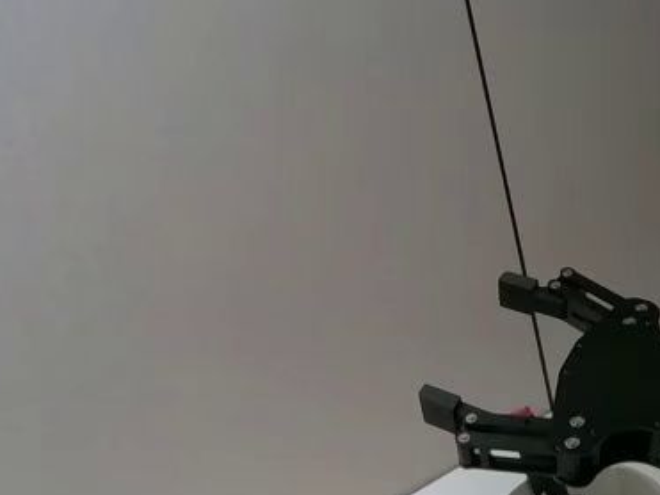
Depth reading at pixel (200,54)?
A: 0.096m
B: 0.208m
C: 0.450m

C

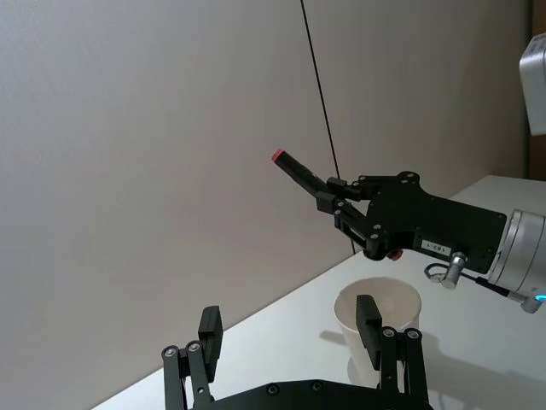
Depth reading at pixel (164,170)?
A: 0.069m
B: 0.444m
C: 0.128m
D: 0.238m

B

